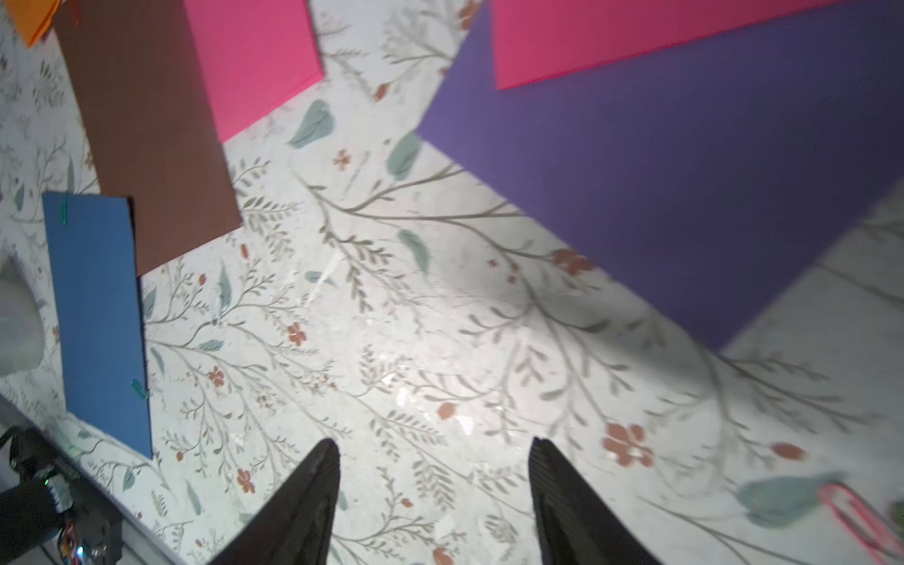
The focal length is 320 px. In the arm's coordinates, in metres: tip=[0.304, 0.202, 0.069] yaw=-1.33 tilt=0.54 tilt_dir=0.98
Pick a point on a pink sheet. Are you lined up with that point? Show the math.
Pink sheet: at (255, 45)
Going straight down, the gripper lands at: (487, 382)
Gap right in the image ~ -0.136 m
Gap up in the image ~ 0.167 m
Image right, in the arm's axes = (cos(yaw), sin(yaw)) = (cos(-1.33), sin(-1.33)) = (0.238, -0.971)
Image up, in the arm's axes = (-sin(yaw), cos(yaw)) = (0.971, 0.238)
Move = gap right * image right + gap up * image up = -0.136 * (0.238, -0.971) + 0.167 * (0.971, 0.238) = (0.130, 0.172) m
Goal = tip + move = (0.304, 0.202) + (0.130, 0.172) = (0.434, 0.374) m
Length of the move = sqrt(0.130**2 + 0.172**2) = 0.216 m
Lined up (within 0.02 m)? 0.216 >= 0.02, so no
